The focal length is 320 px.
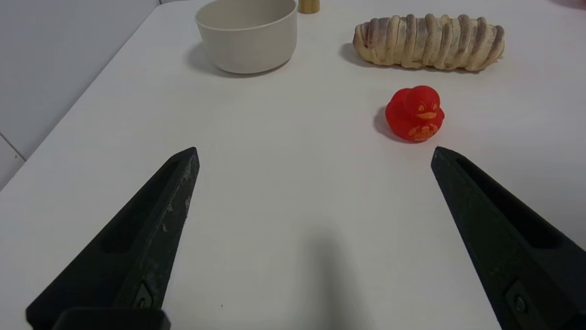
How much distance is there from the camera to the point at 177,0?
0.568 m

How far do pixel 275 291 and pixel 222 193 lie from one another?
0.283ft

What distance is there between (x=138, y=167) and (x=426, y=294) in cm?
23.3

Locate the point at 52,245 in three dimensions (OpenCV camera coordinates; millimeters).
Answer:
(-168, 56, 219)

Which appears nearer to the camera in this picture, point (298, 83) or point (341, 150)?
point (341, 150)

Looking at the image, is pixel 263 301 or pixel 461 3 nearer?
pixel 263 301

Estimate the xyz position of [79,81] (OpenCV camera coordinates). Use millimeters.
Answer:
(-245, -96, 357)

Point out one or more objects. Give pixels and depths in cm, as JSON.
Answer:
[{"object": "bowl", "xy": [246, 30], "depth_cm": 30.5}]

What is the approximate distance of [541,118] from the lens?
0.273m

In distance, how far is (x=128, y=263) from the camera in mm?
69

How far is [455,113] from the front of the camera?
0.938ft

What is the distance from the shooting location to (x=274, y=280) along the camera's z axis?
0.630ft

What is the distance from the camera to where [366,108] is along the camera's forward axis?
30.0cm

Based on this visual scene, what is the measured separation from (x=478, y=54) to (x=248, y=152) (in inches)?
9.36

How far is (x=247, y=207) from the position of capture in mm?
231

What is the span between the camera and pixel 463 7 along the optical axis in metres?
0.440

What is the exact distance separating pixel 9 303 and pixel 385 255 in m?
0.232
